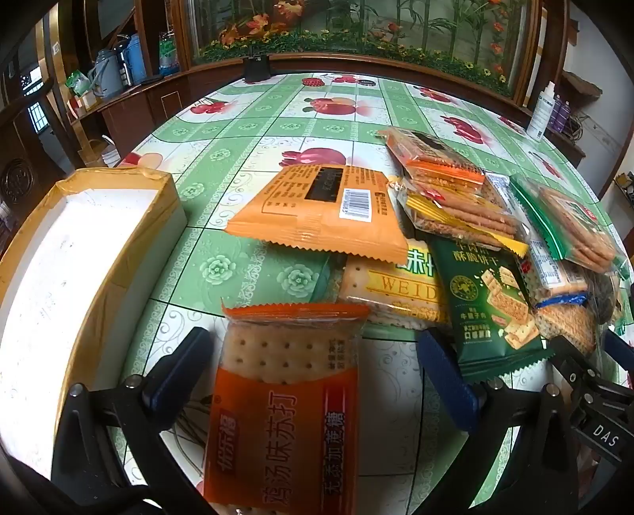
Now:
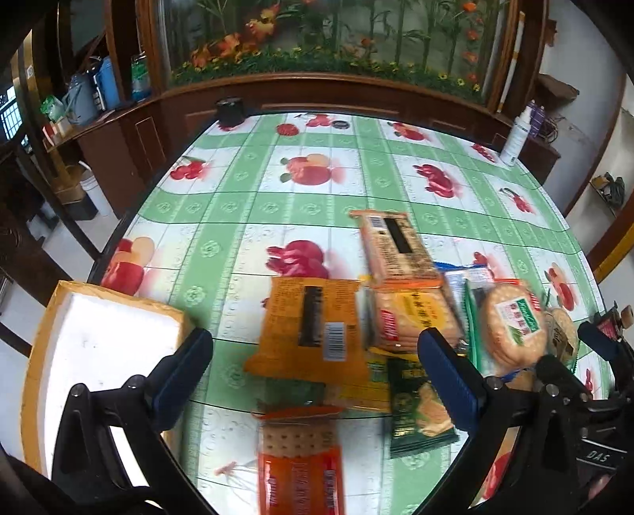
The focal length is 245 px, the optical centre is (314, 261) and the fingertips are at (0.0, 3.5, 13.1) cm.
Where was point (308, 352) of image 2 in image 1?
[318, 206]
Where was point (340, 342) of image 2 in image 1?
[365, 203]
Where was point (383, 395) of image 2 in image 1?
[428, 292]
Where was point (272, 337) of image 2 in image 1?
[271, 194]
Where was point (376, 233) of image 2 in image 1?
[406, 136]
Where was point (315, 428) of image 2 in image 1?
[317, 332]
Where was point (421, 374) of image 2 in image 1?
[478, 260]
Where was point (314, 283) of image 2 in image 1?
[332, 166]
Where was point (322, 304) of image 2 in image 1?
[341, 178]
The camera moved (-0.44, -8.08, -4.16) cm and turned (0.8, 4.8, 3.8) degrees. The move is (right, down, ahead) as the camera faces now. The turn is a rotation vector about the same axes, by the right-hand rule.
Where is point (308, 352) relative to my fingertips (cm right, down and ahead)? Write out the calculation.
In image 1: (318, 206)
Lens distortion: small
Without the rotation = (318, 206) rotated by (-0.8, -4.8, -3.8) degrees = (294, 210)
Shift in y = 210 - 352 = -142 px
Pixels from centre = 210 - 261 = -51 px
Depth = (focal length * move down - pixels from centre * move ahead) / shift = (245 * (-8.08) - (-51) * (-4.16)) / (-142) = (-1979.6 - 212.16) / (-142) = -2191.76 / (-142) = 15.4 cm
Right of the camera: about -0.4 cm
Down from the camera: about 6.0 cm
From the fingertips = (right, down, depth) - fingertips = (-0.4, 6.0, 15.4) - (0.0, 3.5, 13.1) = (-0.4, 2.5, 2.3) cm
Would the fingertips close on that exact spot? no
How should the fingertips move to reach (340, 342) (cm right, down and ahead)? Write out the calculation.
In image 1: (365, 203)
Lens distortion: small
Without the rotation = (365, 203) rotated by (-0.8, -4.8, -3.8) degrees = (340, 205)
Shift in y = 205 - 342 = -137 px
Pixels from centre = 205 - 261 = -56 px
Depth = (focal length * move down - pixels from centre * move ahead) / shift = (245 * (-8.08) - (-56) * (-4.16)) / (-137) = (-1979.6 - 232.96) / (-137) = -2212.56 / (-137) = 16.2 cm
Right of the camera: about 1.8 cm
Down from the camera: about 5.5 cm
From the fingertips = (right, down, depth) - fingertips = (1.8, 5.5, 16.2) - (0.0, 3.5, 13.1) = (1.8, 2.0, 3.1) cm
Would the fingertips close on that exact spot? no
